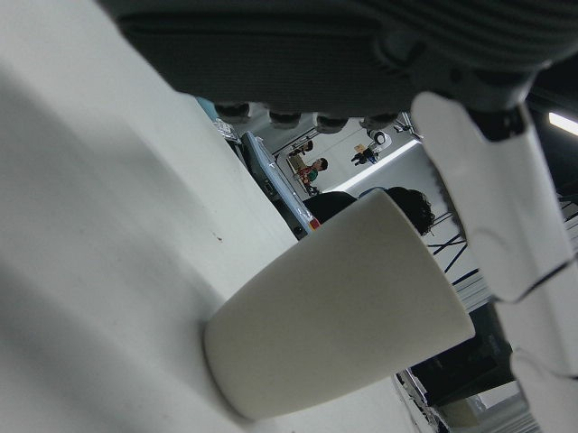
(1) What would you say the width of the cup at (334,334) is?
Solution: about 64 mm
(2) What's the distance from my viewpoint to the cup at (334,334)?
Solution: about 158 mm
